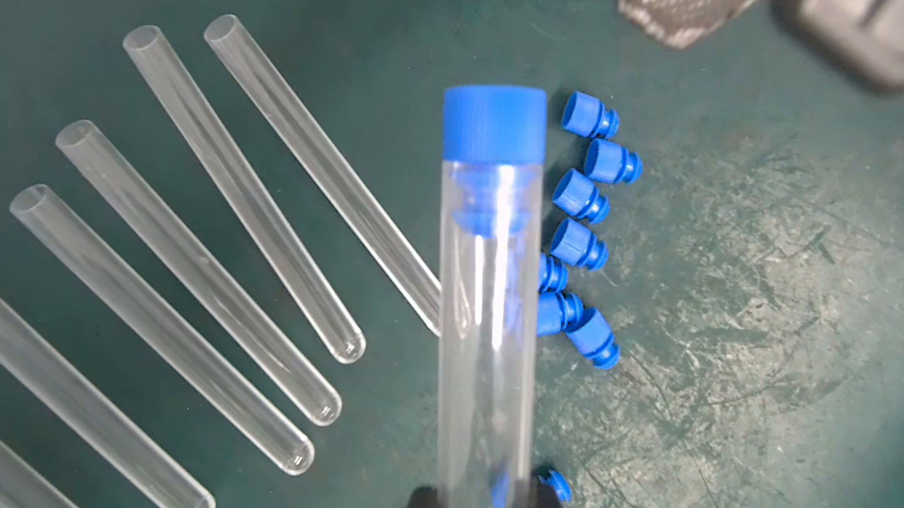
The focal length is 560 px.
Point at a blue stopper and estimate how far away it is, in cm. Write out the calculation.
Position in the image: (496, 123)
Edges: (444, 123), (546, 127)
Size in pixels = √((546 − 444)² + (127 − 123)²) = 102 px
True size ≈ 1.5 cm
Distance from the camera = focal length × true size ÷ size in pixels = 560 × 1.5 ÷ 102 = 8.2 cm
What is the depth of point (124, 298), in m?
0.22
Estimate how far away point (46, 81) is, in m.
0.23
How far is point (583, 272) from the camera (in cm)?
22.8
